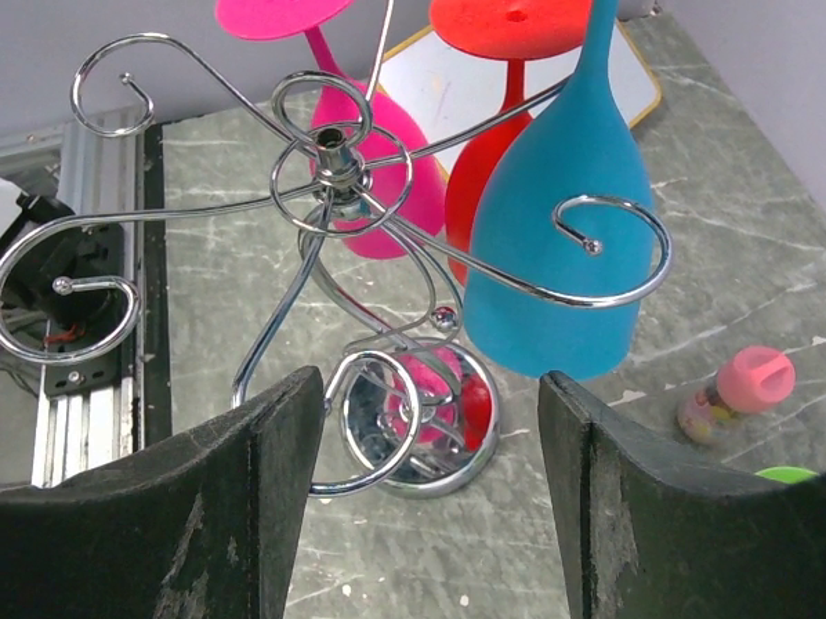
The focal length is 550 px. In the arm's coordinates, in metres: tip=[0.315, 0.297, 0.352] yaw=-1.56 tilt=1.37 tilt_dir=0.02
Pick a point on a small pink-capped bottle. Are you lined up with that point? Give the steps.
Small pink-capped bottle: pixel (756, 380)
Where the gripper would land if lowered straight down: (465, 528)
Gap right in the picture ≈ 0.201 m
Gap up in the picture ≈ 0.078 m
Picture right, in the arm's axes = (cos(yaw), sin(yaw)) = (cos(-1.56), sin(-1.56)) = (0.011, -1.000)
Picture up, in the arm's axes = (-sin(yaw), cos(yaw)) = (1.000, 0.011)
Move = gap right * picture right + gap up * picture up = 0.201 * (0.011, -1.000) + 0.078 * (1.000, 0.011) = (0.080, -0.200) m
New position = tip + move = (0.315, 0.297) + (0.080, -0.200) = (0.395, 0.097) m
Length of the move = sqrt(0.080^2 + (-0.200)^2) = 0.215 m
Lined up (within 0.02 m)? 0.215 >= 0.02, so no
